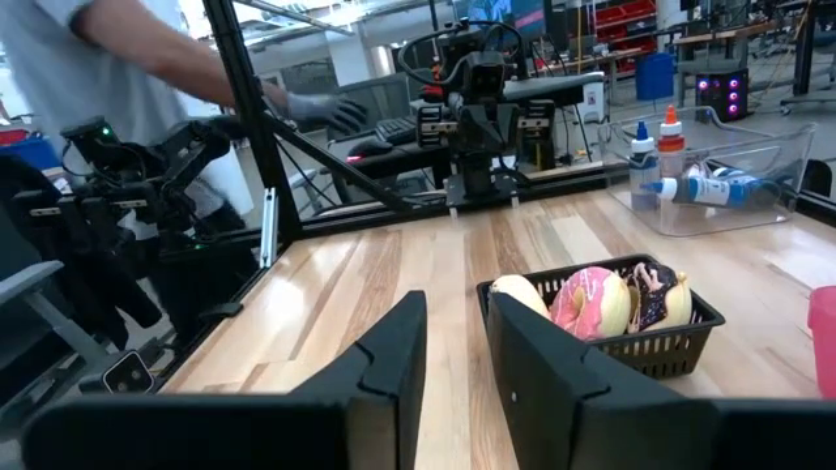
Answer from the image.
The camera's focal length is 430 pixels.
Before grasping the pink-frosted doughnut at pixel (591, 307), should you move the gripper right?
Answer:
Yep
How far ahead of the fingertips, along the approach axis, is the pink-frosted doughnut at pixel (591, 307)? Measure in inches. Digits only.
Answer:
7.1
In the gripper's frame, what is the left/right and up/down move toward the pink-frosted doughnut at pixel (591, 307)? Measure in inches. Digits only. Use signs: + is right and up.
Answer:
[4.6, -4.0]
